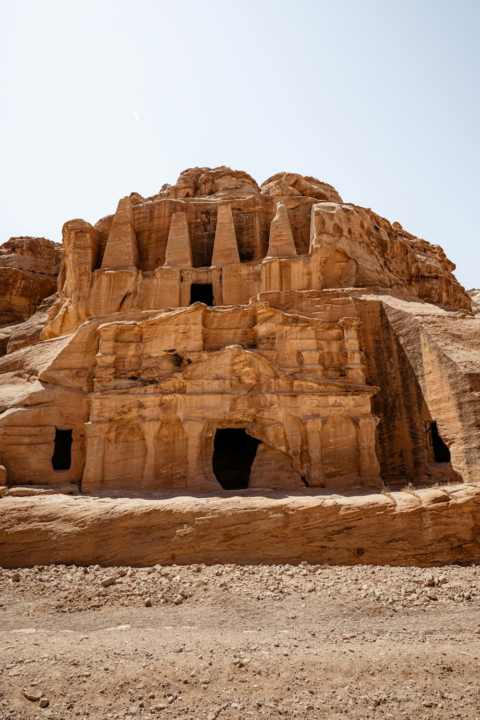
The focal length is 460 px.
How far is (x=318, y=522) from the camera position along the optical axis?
10.8m

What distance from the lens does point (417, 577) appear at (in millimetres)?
9289

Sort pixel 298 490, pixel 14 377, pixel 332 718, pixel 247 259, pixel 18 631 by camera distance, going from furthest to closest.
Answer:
1. pixel 247 259
2. pixel 14 377
3. pixel 298 490
4. pixel 18 631
5. pixel 332 718

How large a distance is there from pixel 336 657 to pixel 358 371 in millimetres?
9986

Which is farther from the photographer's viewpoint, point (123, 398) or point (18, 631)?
point (123, 398)

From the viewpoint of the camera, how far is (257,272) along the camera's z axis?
22.0 metres

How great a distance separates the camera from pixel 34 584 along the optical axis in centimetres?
990

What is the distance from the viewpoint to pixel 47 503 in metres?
12.0

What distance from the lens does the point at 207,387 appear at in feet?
49.4

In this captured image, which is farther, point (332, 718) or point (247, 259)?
point (247, 259)

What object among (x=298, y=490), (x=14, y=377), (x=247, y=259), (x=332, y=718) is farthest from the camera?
(x=247, y=259)

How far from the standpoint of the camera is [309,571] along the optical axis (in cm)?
987

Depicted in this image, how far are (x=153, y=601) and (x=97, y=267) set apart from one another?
18.8 meters

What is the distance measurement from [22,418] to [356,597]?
37.6 feet

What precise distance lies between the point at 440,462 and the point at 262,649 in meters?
9.47

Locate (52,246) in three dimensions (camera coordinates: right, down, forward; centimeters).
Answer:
(-1438, -875, 3562)

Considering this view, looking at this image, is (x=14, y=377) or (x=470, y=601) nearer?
(x=470, y=601)

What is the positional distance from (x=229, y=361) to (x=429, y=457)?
22.7 feet

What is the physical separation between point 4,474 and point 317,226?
1634 centimetres

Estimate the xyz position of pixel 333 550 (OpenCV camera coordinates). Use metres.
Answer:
(2.11, 4.27, 10.41)

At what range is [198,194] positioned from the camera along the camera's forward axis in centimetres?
2961

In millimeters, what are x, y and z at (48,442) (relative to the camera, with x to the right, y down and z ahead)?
(-6132, 2654, 14883)

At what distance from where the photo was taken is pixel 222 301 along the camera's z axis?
21938mm
